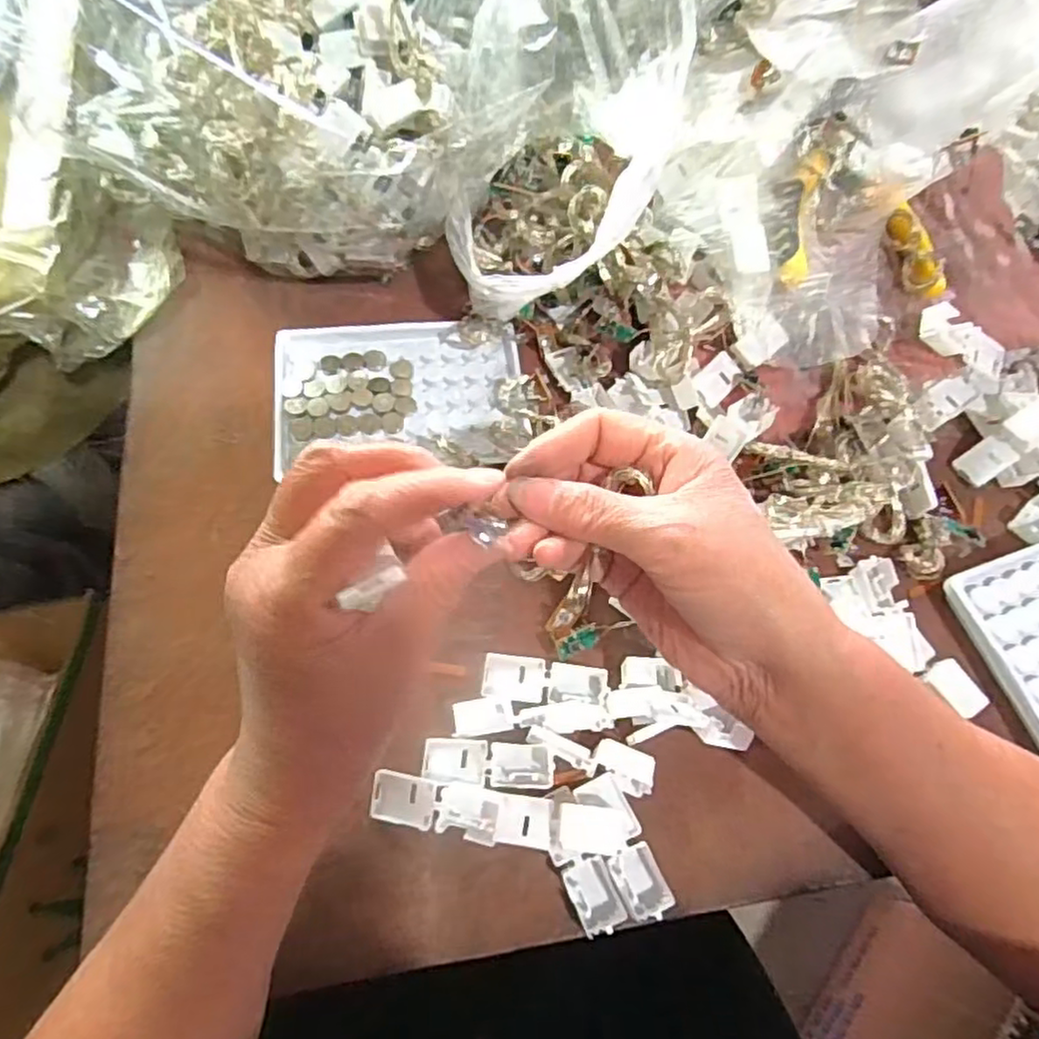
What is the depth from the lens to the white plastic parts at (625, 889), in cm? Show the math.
Opposite edges: (570, 902), (664, 877)
Actual size parallel to the image plane ~ 4.0 cm
Size in pixels = sqrt((664 - 570)**2 + (902 - 877)**2) = 97 px
Focal length ~ 690 px
Depth = focal length * actual size / size in pixels = 690 * 4.0 / 97 = 28.5 cm
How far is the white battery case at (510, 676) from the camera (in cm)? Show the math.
Opposite edges: (483, 675), (546, 682)
Actual size parallel to the image plane ~ 2.9 cm
Size in pixels = sqrt((546 - 483)**2 + (682 - 675)**2) = 63 px
Depth = focal length * actual size / size in pixels = 690 * 2.9 / 63 = 31.8 cm
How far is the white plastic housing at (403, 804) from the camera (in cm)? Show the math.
Opposite edges: (371, 793), (436, 808)
Actual size parallel to the image plane ~ 2.7 cm
Size in pixels = sqrt((436 - 371)**2 + (808 - 793)**2) = 67 px
Depth = focal length * actual size / size in pixels = 690 * 2.7 / 67 = 27.8 cm
